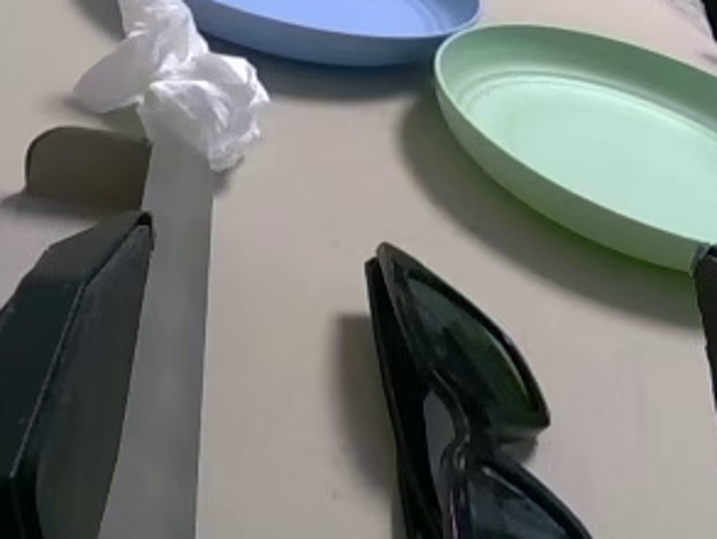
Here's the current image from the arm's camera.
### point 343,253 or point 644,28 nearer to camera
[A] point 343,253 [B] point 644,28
A

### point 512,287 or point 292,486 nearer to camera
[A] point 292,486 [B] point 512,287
A

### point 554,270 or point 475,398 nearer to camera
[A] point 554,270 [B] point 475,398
B

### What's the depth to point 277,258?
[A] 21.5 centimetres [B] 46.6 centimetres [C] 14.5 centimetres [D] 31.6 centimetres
D

